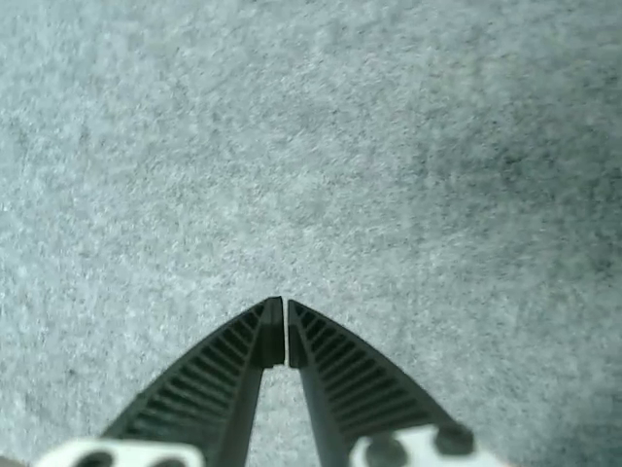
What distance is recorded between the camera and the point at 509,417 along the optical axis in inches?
8.62

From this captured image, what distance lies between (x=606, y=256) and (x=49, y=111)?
34.1cm

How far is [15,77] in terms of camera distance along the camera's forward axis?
305mm

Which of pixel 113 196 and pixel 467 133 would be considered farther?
pixel 113 196

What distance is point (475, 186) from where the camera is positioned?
22.2 cm

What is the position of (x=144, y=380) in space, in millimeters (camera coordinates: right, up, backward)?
(-106, -94, -284)

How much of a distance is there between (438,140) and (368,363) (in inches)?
6.23

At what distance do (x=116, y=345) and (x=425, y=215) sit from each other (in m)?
0.21

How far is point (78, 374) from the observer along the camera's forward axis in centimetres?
29.7

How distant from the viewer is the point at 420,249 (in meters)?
0.23

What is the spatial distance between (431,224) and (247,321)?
136 mm

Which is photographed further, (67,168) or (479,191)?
(67,168)

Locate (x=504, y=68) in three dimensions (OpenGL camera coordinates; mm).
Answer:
(96, 81, -216)

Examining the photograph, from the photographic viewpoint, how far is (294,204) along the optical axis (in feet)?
0.82

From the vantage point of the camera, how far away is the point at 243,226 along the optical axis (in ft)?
0.85

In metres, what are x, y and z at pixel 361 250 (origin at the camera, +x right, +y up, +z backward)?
(0.028, -0.009, -0.240)

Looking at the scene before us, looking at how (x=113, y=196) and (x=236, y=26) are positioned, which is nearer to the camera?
(x=236, y=26)

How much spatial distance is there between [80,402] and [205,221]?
0.15 meters

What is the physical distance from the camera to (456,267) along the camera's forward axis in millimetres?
226

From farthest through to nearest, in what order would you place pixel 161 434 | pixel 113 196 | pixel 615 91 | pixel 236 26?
pixel 113 196 → pixel 236 26 → pixel 615 91 → pixel 161 434

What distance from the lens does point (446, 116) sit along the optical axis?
22.5 centimetres

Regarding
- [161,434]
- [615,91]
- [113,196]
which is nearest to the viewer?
[161,434]

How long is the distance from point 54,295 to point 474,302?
0.27 m
